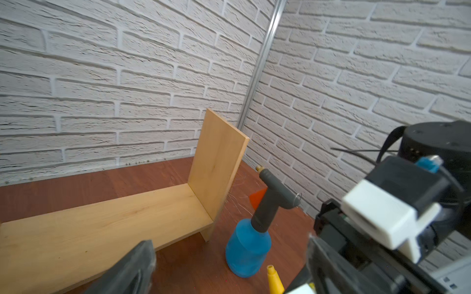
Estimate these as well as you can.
**Which way, and how far, should the hand shift sideways to be centered on the blue pressure sprayer @ (248, 247)? [cm]**
right 3.7

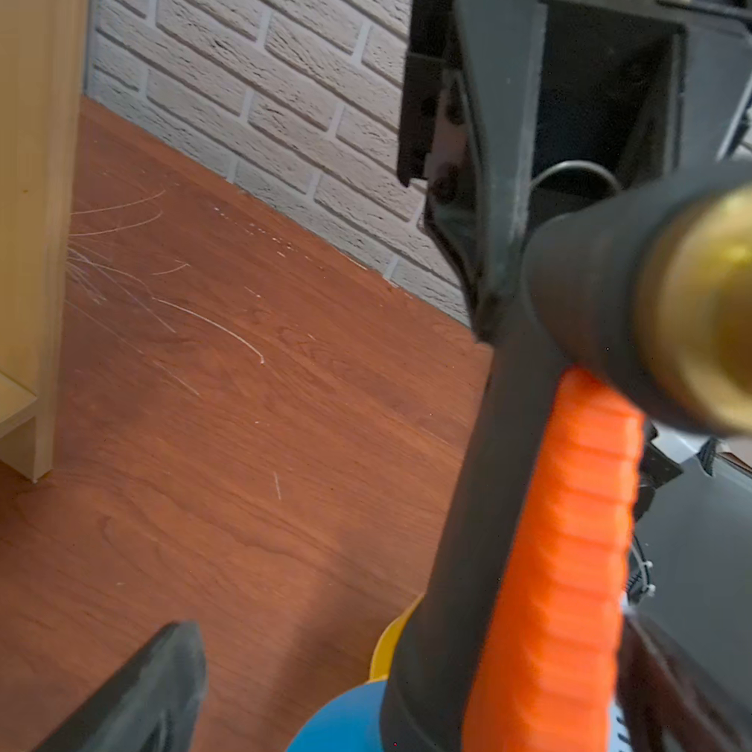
**Which way, and how far, should the hand shift sideways to be centered on the orange trigger @ (560, 549)? [cm]**
right 2.2

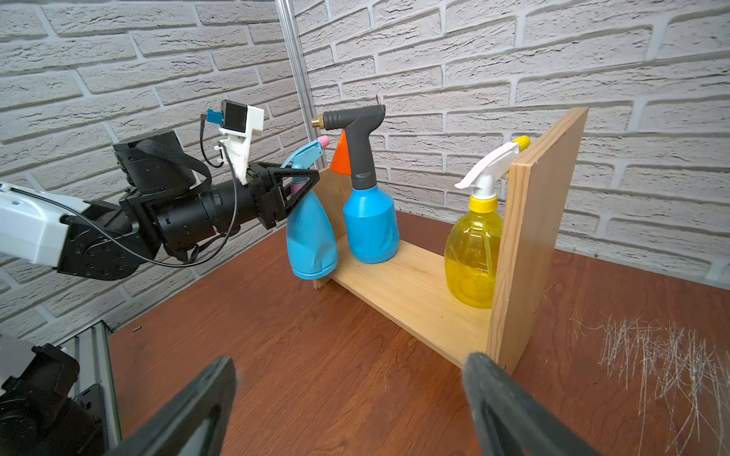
**Which way, and how far, should the hand shift sideways to be centered on the slim light-blue spray bottle @ (313, 236)? [cm]**
left 6.6

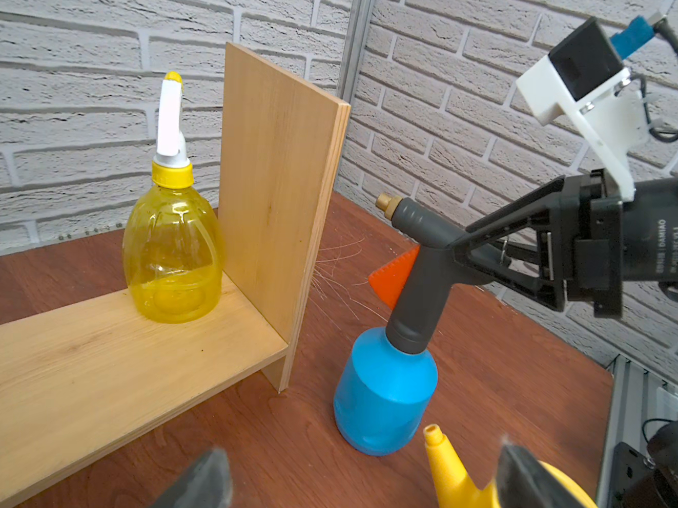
**Which way, and how far, should the hand shift sideways to be centered on the blue pressure sprayer @ (385, 390)? [cm]**
right 1.7

